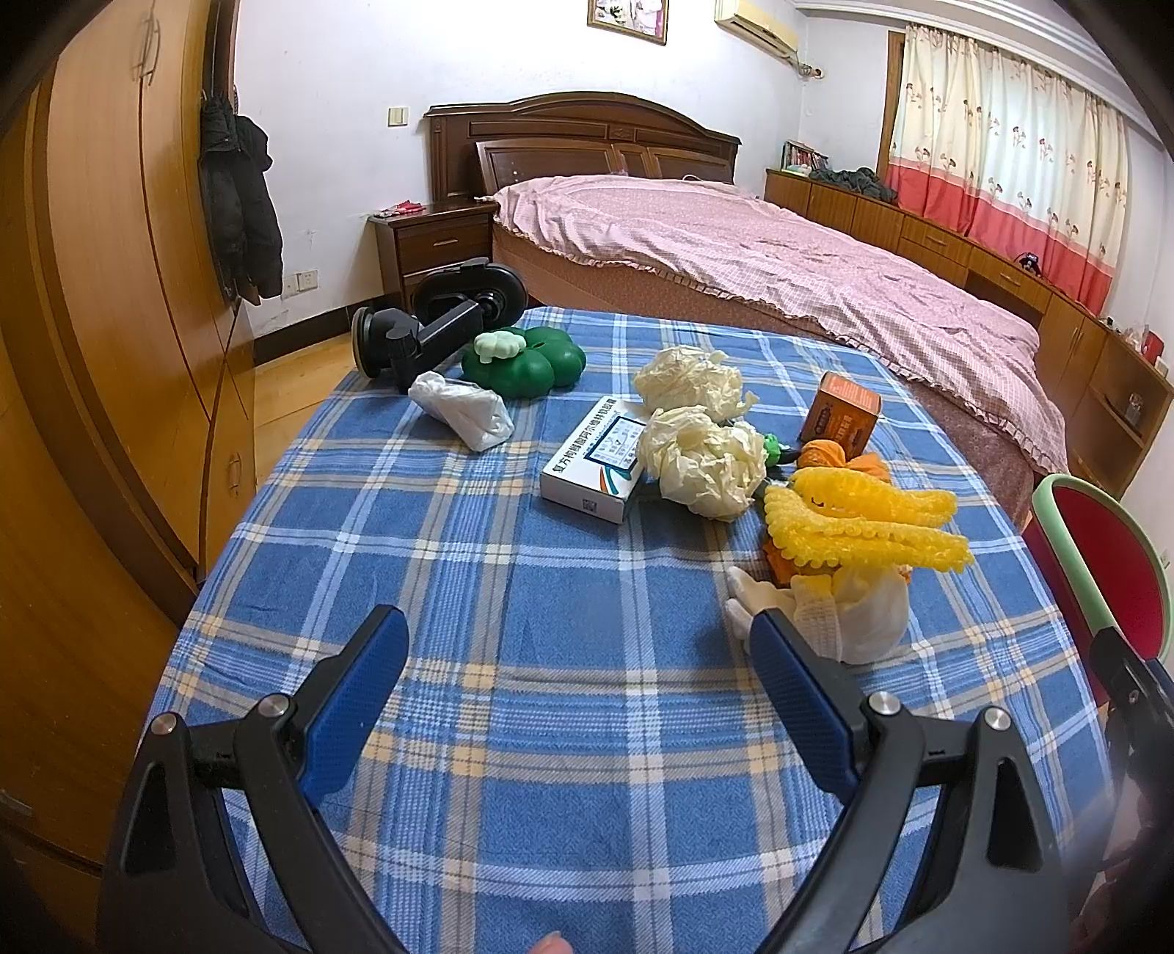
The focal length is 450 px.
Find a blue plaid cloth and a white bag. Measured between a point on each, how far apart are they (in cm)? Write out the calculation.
Blue plaid cloth: pixel (580, 759), depth: about 14.7 cm
White bag: pixel (475, 412), depth: about 27.3 cm
Offset across the image: about 16.3 cm
Depth offset = 27.3 - 14.7 = 12.6 cm
Straight-line distance = sqrt(offset across the image^2 + depth offset^2) = sqrt(16.3^2 + 12.6^2) = 20.6 cm
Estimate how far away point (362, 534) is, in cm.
22.5
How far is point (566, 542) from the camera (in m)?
0.228
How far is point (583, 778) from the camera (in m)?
0.142
